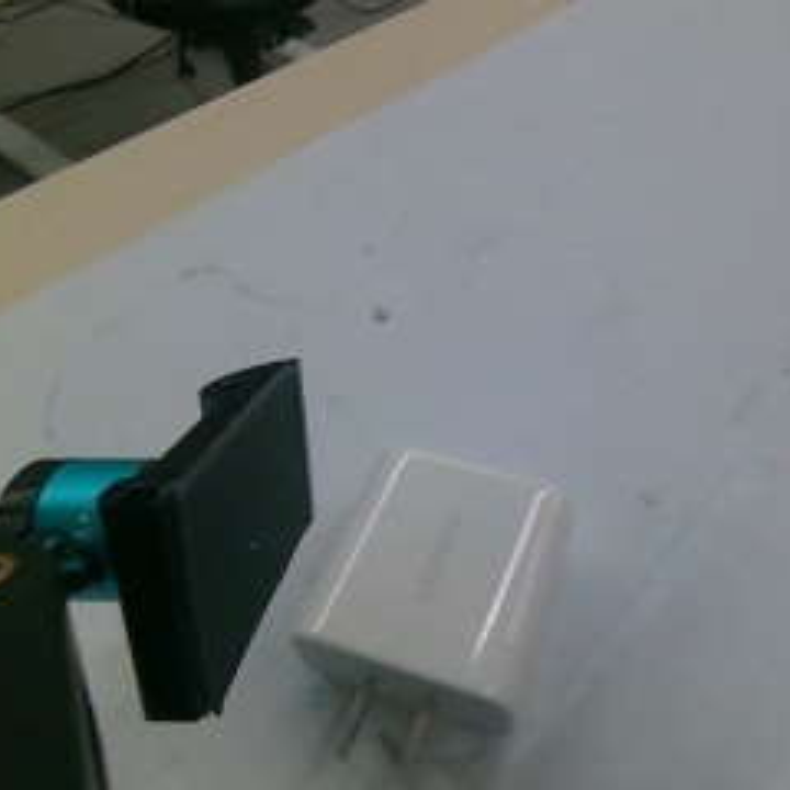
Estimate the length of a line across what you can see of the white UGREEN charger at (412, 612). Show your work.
Real size: about 4.3 cm
Opposite edges: (319, 586), (531, 645)
Apparent size = sqrt((531 - 319)^2 + (645 - 586)^2) = 220 px
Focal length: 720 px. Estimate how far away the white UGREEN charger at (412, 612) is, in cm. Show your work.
Depth = focal length * real size / apparent size = 720 * 4.3 / 220 = 14.1 cm
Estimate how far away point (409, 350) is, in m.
0.212
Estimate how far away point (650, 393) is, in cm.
20.6
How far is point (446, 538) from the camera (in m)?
0.147
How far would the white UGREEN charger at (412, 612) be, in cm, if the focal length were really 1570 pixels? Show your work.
Depth = focal length * real size / apparent size = 1570 * 4.3 / 220 = 30.7 cm
